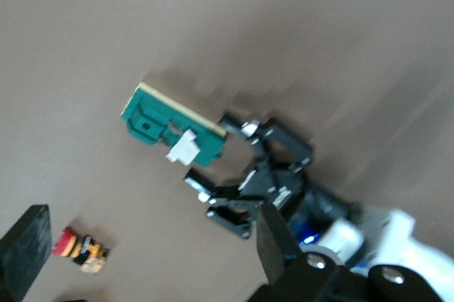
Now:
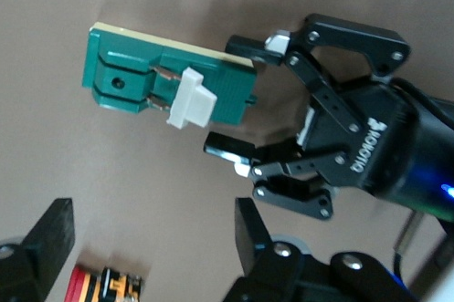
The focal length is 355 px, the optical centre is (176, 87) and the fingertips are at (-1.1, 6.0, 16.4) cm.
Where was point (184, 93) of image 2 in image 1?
[182, 143]
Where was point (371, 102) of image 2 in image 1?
[285, 179]
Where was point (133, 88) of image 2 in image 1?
[154, 131]
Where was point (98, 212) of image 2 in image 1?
[94, 196]
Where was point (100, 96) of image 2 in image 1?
[132, 129]
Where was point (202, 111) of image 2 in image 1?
[189, 156]
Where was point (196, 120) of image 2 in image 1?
[184, 159]
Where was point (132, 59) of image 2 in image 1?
[158, 116]
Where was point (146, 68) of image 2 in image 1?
[165, 123]
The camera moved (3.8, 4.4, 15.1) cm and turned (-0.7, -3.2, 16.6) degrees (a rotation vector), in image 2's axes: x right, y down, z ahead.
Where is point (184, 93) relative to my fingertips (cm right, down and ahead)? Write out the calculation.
In image 1: (182, 143)
Lens distortion: small
Corrected for the turn = (182, 143) rotated by (0.7, 3.2, -16.6) degrees = (217, 132)
Parallax in y = 132 - 93 = 39 px
Pixels from centre = 132 - 87 = 45 px
Depth = (focal length · move down - pixels from centre · move ahead) / parallax = (355 · 4.4 - 45 · 15.1) / 39 = (1562 - 679.5) / 39 = 882.5 / 39 = 22.6 cm
Right of the camera = (x - centre x) · depth / focal length = (184 - 176) · 22.6 / 355 = 0.5 cm
Down from the camera = (y - centre y) · depth / focal length = (93 - 87) · 22.6 / 355 = 0.4 cm
From the fingertips = (right, down, depth) - fingertips = (0.5, 0.4, 22.6) - (-1.1, 6.0, 16.4) = (1.6, -5.6, 6.2) cm
Between the fingers? no
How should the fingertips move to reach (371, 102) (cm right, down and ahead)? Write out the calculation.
In image 1: (285, 179)
Lens distortion: small
Corrected for the turn = (285, 179) rotated by (0.7, 3.2, -16.6) degrees = (328, 138)
Parallax in x = 328 - 371 = -43 px
Pixels from centre = 328 - 176 = 152 px
Depth = (focal length · move right - pixels from centre · move ahead) / parallax = (355 · 3.8 - 152 · 15.1) / (-43) = (1349 - 2295.2) / (-43) = -946.2 / (-43) = 22.0 cm
Right of the camera = (x - centre x) · depth / focal length = (371 - 176) · 22.0 / 355 = 12.1 cm
Down from the camera = (y - centre y) · depth / focal length = (102 - 87) · 22.0 / 355 = 0.9 cm
From the fingertips = (right, down, depth) - fingertips = (12.1, 0.9, 22.0) - (-1.1, 6.0, 16.4) = (13.2, -5.1, 5.6) cm
Between the fingers? no
